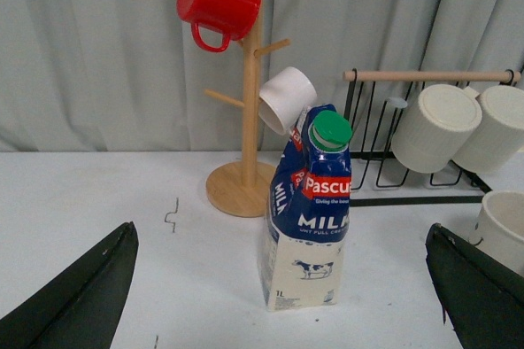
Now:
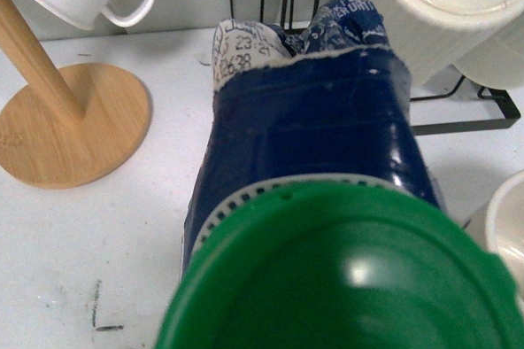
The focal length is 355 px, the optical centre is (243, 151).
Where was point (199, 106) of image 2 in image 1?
hidden
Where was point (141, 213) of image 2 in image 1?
hidden
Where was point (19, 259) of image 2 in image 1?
[237, 246]
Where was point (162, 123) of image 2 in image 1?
hidden
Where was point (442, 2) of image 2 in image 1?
[447, 121]
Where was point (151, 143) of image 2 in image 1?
hidden
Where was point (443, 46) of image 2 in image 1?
[450, 140]
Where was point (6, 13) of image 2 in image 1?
[256, 123]
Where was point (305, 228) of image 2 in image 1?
moved
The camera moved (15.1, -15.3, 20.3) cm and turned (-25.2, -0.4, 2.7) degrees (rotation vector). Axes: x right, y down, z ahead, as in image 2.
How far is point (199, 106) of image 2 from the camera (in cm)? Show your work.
Same point in image 1: hidden, so can't triangulate
Depth by eye ≈ 31.3 cm
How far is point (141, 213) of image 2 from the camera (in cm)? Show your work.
Same point in image 1: hidden, so can't triangulate
Depth by eye ≈ 25.8 cm
